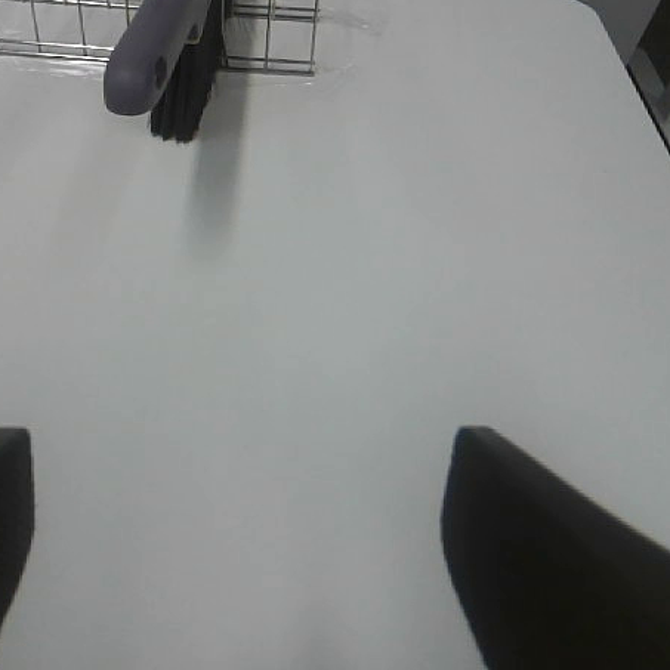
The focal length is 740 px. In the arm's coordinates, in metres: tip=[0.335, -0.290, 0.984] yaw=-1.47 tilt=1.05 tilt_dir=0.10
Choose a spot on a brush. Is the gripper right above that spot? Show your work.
Brush: at (158, 27)
Going straight down, the gripper lands: below the image
Error right in the image ≈ -0.038 m
Error up in the image ≈ 0.321 m
Image right, in the arm's axes = (cos(yaw), sin(yaw)) = (cos(-1.47), sin(-1.47)) = (0.101, -0.995)
Image up, in the arm's axes = (-sin(yaw), cos(yaw)) = (0.995, 0.101)
Move = error right × image right + error up × image up = -0.038 × (0.101, -0.995) + 0.321 × (0.995, 0.101) = (0.316, 0.070) m
Goal = tip + move = (0.335, -0.290) + (0.316, 0.070) = (0.651, -0.220) m
Length of the move = √(0.316² + 0.070²) = 0.324 m
Lined up (within 0.02 m)? 0.324 ≥ 0.02, so no
